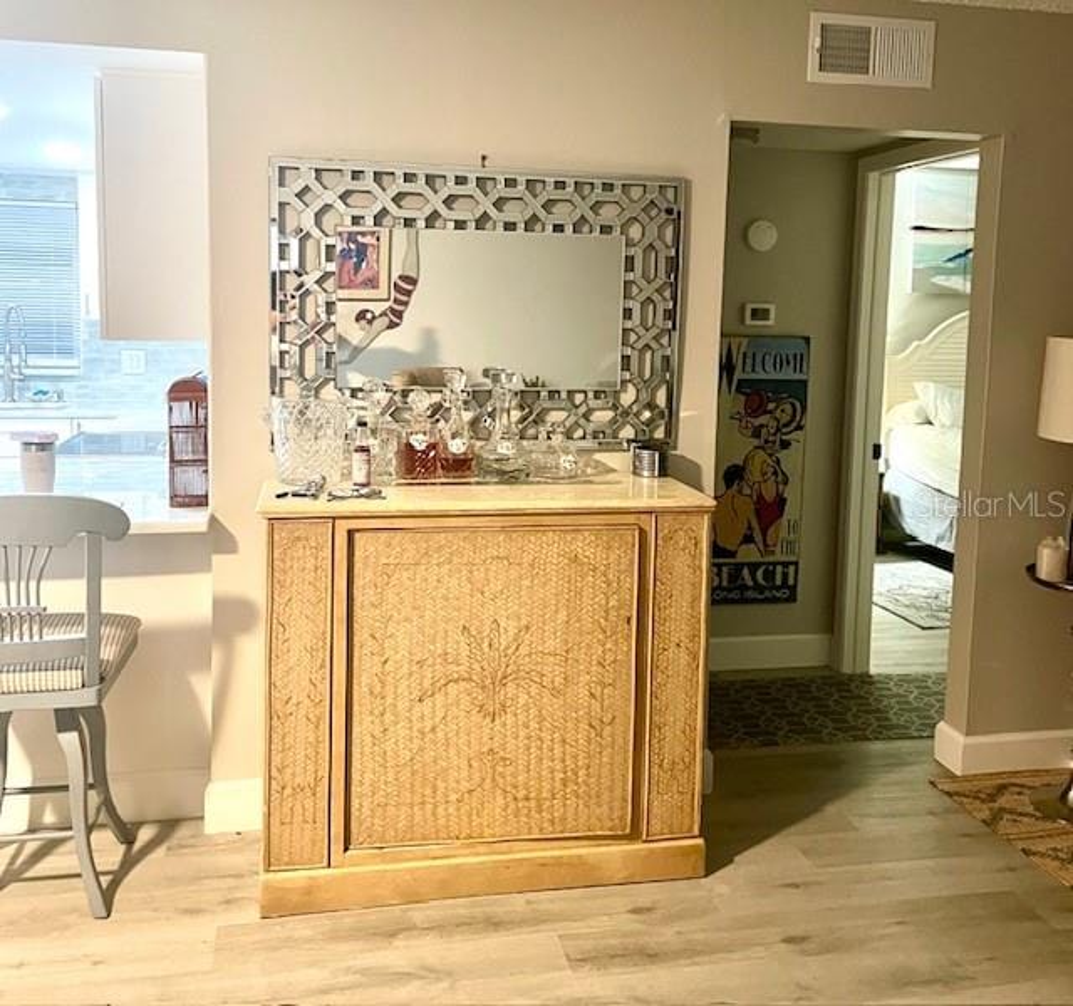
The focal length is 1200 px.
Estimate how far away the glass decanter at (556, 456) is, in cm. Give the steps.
Edges: (556, 425), (556, 480)
True span: about 15.4 cm
Span in the image = 480 - 425 = 55 px
Distance = focal length * true span / span in the image = 1200 * 15.4 / 55 = 336.0 cm
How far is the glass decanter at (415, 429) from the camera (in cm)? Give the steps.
Edges: (417, 389), (417, 481)
True span: about 24.7 cm
Span in the image = 481 - 389 = 92 px
Distance = focal length * true span / span in the image = 1200 * 24.7 / 92 = 322.2 cm
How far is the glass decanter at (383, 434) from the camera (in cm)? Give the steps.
Edges: (380, 382), (389, 484)
True span: about 27.9 cm
Span in the image = sqrt((389 - 380)^2 + (484 - 382)^2) = 102 px
Distance = focal length * true span / span in the image = 1200 * 27.9 / 102 = 328.2 cm
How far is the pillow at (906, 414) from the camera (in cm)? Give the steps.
Edges: (883, 423), (928, 419)
True span: about 29.5 cm
Span in the image = sqrt((928 - 883)^2 + (423 - 419)^2) = 45 px
Distance = focal length * true span / span in the image = 1200 * 29.5 / 45 = 786.7 cm
